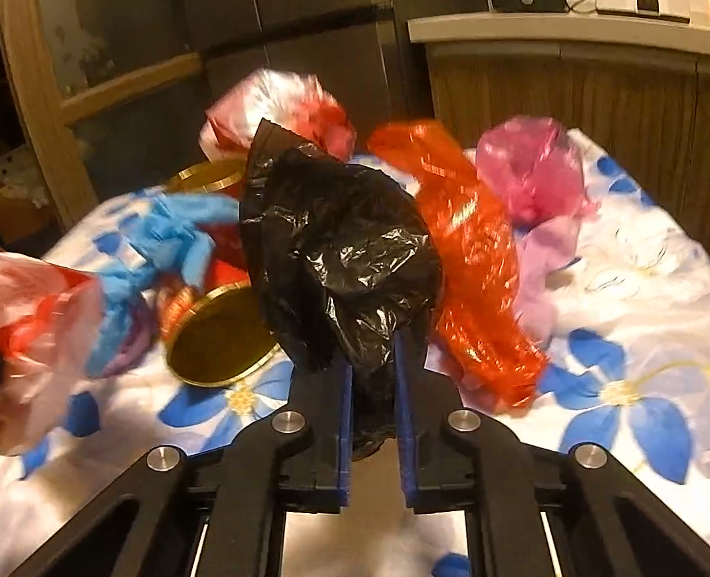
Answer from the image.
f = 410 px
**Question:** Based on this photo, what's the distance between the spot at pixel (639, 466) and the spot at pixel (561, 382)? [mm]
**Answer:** 62 millimetres

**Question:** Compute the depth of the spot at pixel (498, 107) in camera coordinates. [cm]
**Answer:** 80.1 centimetres

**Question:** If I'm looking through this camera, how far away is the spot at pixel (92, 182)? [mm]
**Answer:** 1019 millimetres

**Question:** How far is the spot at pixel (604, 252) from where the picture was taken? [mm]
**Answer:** 265 millimetres

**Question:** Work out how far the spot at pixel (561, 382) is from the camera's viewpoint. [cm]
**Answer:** 18.6 centimetres

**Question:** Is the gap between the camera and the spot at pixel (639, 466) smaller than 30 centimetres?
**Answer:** Yep

